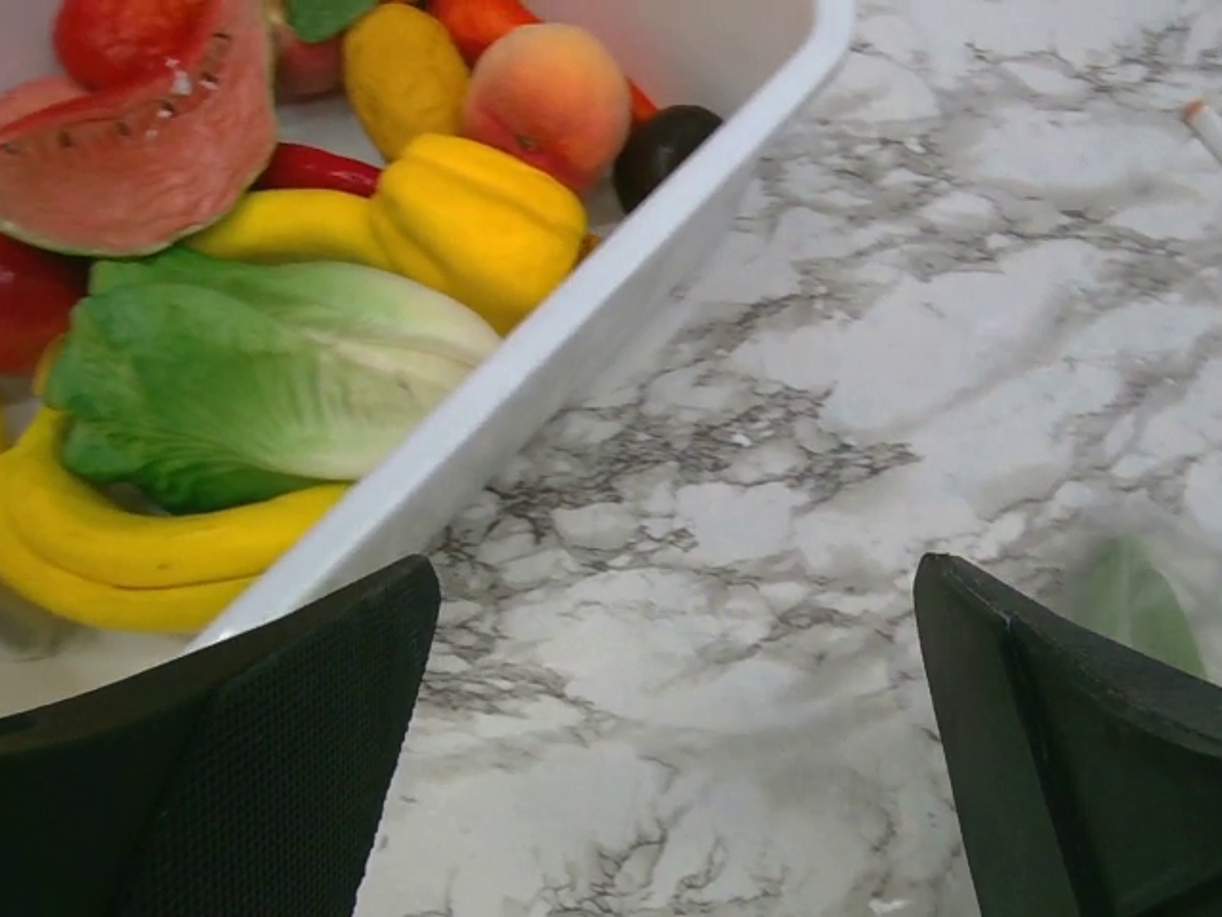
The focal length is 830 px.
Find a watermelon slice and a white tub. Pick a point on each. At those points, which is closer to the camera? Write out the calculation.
Watermelon slice: pixel (109, 172), depth ≈ 32.9 cm
White tub: pixel (734, 56), depth ≈ 36.4 cm
Depths: 32.9 < 36.4
Closer: watermelon slice
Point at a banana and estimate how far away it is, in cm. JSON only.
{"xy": [126, 549], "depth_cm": 30.1}
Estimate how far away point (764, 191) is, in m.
0.453
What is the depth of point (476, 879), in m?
0.351
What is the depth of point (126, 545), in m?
0.301
